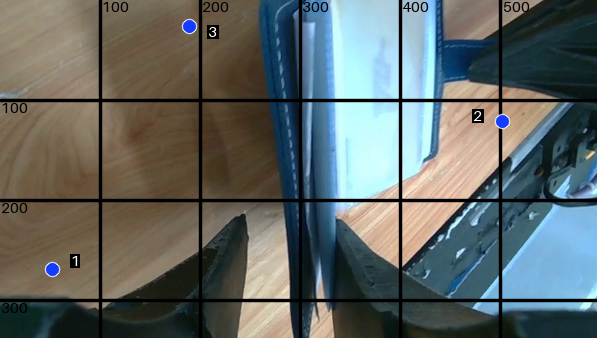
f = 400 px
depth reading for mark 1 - 5 inches
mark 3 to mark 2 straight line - 10 inches
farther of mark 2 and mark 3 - mark 2
